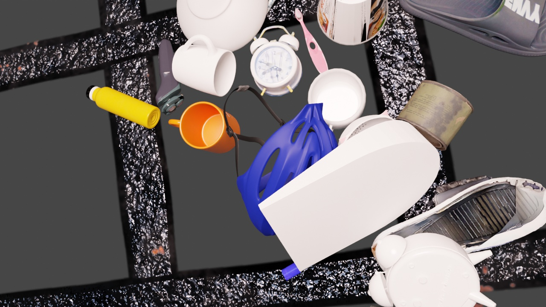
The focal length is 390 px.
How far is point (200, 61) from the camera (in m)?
0.643
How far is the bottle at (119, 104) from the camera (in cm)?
74.1
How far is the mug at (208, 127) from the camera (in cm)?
67.9
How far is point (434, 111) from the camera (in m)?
0.575
